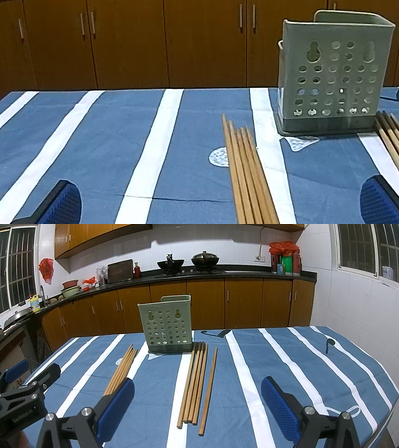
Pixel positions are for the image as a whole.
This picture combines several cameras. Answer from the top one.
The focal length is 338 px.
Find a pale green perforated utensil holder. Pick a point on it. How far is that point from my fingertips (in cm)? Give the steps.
Where the fingertips would meet: pixel (220, 172), depth ~ 13.1 cm
Pale green perforated utensil holder: pixel (336, 74), depth ~ 37.8 cm
Forward = object depth - fingertip depth = 37.8 - 13.1 = 24.7 cm
Right of the fingertips ~ 13.5 cm
Down from the fingertips ~ -4.6 cm
Total distance = sqrt(forward**2 + right**2 + down**2) = sqrt(24.7**2 + 13.5**2 + (-4.6)**2) = 28.5 cm
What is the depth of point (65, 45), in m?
1.585
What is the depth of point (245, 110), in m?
0.473
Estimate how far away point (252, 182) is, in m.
0.326
